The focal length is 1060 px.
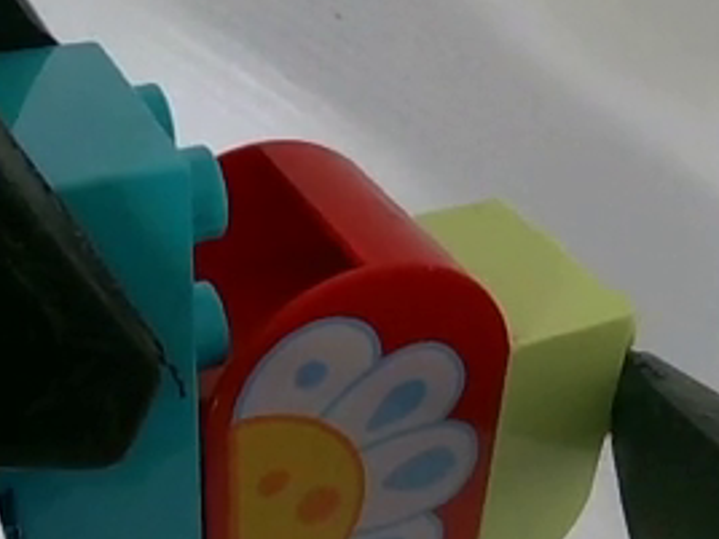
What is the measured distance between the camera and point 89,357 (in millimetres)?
88

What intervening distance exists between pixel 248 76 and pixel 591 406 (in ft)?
0.54

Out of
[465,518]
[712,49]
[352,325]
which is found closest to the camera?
[352,325]

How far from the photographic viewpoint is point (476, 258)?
0.470ft

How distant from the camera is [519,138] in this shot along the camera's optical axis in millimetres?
270

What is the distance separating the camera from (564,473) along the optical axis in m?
0.15

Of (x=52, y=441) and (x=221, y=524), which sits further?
(x=221, y=524)

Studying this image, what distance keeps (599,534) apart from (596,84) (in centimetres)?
12.9

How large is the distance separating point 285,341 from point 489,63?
169 millimetres

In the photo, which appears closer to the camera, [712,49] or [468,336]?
[468,336]

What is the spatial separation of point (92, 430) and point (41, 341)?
0.038ft

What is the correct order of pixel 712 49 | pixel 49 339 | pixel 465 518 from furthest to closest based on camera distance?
1. pixel 712 49
2. pixel 465 518
3. pixel 49 339

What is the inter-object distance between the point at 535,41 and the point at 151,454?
0.596 ft

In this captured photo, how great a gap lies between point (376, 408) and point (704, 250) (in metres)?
0.17

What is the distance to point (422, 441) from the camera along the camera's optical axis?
129mm

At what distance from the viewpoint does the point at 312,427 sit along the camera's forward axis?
11.9 centimetres

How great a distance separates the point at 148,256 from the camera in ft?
0.31

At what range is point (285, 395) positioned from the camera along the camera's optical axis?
11.5 cm

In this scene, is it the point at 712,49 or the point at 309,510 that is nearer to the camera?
the point at 309,510

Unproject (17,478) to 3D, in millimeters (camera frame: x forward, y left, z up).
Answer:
(107, 35, -21)

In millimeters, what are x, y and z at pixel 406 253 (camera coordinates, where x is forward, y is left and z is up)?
(115, -5, 2)

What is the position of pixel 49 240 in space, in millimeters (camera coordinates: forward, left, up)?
(80, 24, 2)

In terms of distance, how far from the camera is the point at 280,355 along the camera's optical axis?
11.2 centimetres
